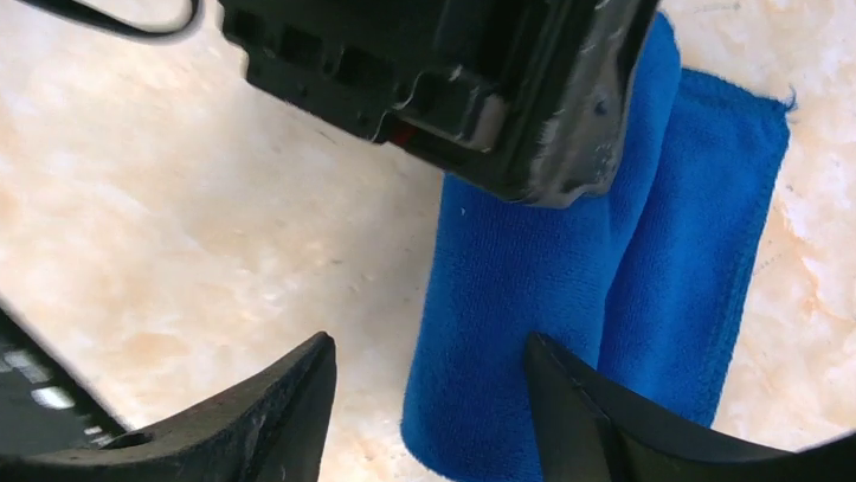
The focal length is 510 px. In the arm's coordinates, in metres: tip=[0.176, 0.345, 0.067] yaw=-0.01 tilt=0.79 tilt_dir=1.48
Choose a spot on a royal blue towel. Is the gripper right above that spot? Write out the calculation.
Royal blue towel: pixel (580, 278)
Going straight down, the gripper lands at: (432, 340)
Offset right in the picture ≈ 0.043 m
Offset up in the picture ≈ 0.019 m
Picture right, in the arm's axes = (cos(yaw), sin(yaw)) = (cos(-0.01), sin(-0.01)) = (1.000, -0.010)
Picture up, in the arm's axes = (-sin(yaw), cos(yaw)) = (0.010, 1.000)
Move = offset right × picture right + offset up × picture up = 0.043 × (1.000, -0.010) + 0.019 × (0.010, 1.000) = (0.043, 0.019) m
New position = tip + move = (0.176, 0.345) + (0.043, 0.019) = (0.219, 0.364) m
Distance to move = √(0.043² + 0.019²) = 0.047 m
Lined up (within 0.02 m)? 0.047 ≥ 0.02, so no
